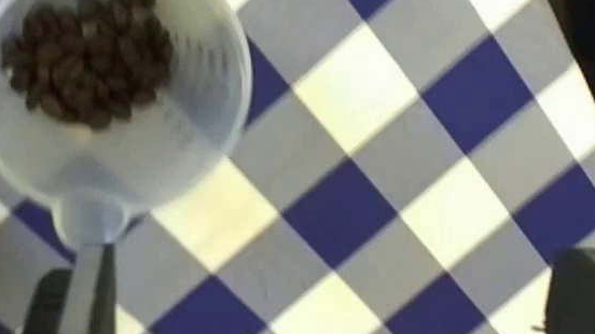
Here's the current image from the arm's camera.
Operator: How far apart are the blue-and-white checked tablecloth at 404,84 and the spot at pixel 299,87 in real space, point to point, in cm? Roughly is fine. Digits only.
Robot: 5
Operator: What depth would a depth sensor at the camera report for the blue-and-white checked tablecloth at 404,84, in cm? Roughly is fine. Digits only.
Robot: 36
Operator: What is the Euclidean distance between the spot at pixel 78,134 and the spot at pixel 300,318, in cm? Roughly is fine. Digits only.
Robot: 14
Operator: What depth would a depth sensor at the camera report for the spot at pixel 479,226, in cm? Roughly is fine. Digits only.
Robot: 40
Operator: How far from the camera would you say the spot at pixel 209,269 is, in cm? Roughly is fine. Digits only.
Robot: 36
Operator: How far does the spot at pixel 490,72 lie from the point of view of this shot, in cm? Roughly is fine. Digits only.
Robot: 37
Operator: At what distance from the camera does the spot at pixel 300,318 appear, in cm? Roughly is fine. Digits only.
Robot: 38
